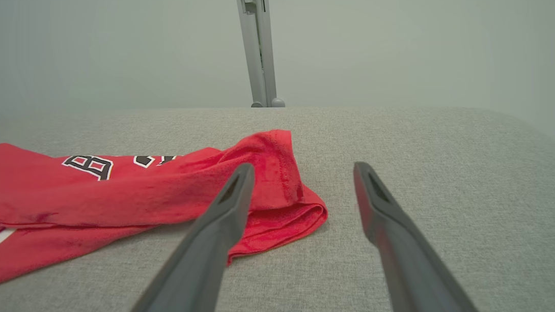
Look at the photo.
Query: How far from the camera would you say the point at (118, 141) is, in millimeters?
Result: 356
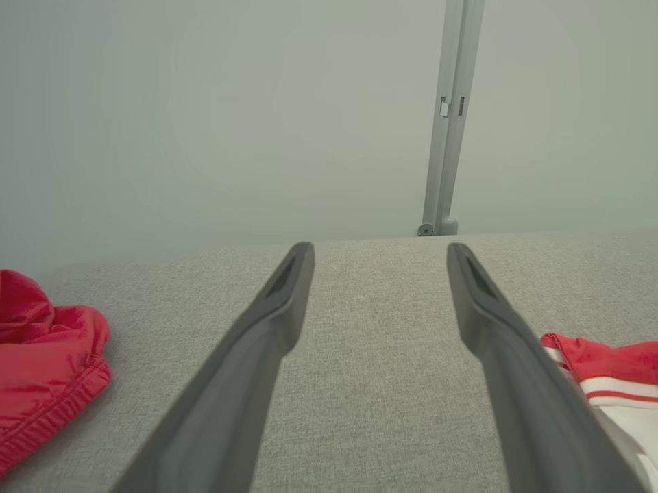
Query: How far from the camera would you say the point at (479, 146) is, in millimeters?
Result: 649
